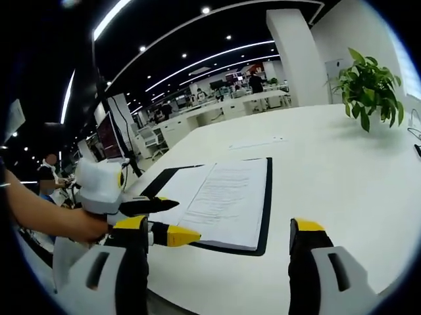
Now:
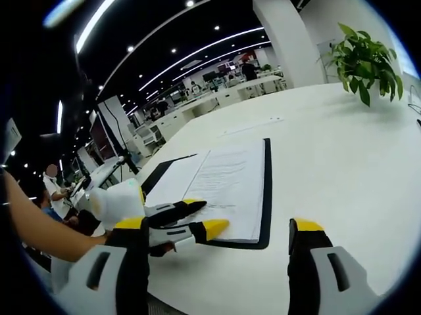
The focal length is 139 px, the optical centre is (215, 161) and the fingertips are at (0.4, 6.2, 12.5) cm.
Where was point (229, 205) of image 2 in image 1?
[231, 215]
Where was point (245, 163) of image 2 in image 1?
[248, 179]
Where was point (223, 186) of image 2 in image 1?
[227, 198]
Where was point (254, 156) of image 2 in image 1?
[256, 174]
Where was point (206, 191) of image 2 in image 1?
[211, 201]
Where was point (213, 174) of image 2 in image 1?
[218, 187]
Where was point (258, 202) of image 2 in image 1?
[258, 214]
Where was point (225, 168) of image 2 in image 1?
[230, 182]
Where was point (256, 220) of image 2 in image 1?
[256, 230]
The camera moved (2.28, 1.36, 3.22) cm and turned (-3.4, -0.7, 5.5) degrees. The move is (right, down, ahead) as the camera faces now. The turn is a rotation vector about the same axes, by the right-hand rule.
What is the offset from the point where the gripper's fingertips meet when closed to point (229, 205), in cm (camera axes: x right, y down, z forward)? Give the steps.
In image 1: (231, 215)
Lens distortion: small
Without the rotation = (231, 215) rotated by (3.4, 0.7, -5.5) degrees = (237, 204)
Disparity in x = 237 - 229 = 8 px, too small to triangulate
Estimated depth ≈ 24.3 cm
Right of the camera ≈ 2.4 cm
Down from the camera ≈ 8.0 cm
From the fingertips = (right, down, depth) - fingertips = (2.4, 8.0, 24.3) - (0.4, 6.2, 12.5) = (2.0, 1.8, 11.8) cm
Would the fingertips close on that exact spot? no
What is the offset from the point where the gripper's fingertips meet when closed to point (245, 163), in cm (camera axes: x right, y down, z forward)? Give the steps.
In image 1: (248, 179)
Lens distortion: small
Without the rotation = (248, 179) rotated by (3.4, 0.7, -5.5) degrees = (251, 167)
Disparity in x = 251 - 245 = 6 px, too small to triangulate
Estimated depth ≈ 32.9 cm
Right of the camera = (x - centre x) × depth / focal length = (245 - 215) × 32.9 / 139 = 7.1 cm
Down from the camera = (y - centre y) × depth / focal length = (163 - 161) × 32.9 / 139 = 0.5 cm
From the fingertips = (right, down, depth) - fingertips = (7.1, 0.5, 32.9) - (0.4, 6.2, 12.5) = (6.7, -5.7, 20.4) cm
Would the fingertips close on that exact spot? no
